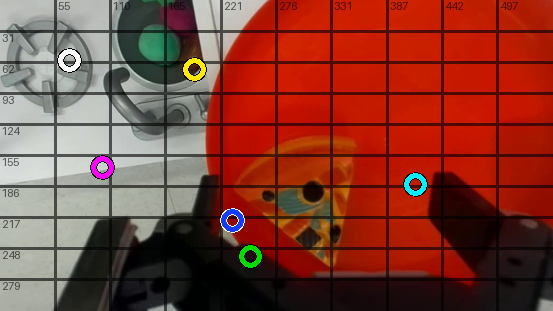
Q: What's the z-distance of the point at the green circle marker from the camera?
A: Around 94 millimeters.
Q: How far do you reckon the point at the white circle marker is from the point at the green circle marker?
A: Somewhere around 591 millimeters.
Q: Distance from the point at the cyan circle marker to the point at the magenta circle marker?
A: The distance is about 535 millimeters.
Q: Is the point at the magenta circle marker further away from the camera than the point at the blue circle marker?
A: Yes
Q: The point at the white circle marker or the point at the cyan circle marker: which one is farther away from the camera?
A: It would be the point at the white circle marker.
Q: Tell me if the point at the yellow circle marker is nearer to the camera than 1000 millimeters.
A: Yes
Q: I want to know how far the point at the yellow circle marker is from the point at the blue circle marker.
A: Straight line: 428 millimeters.
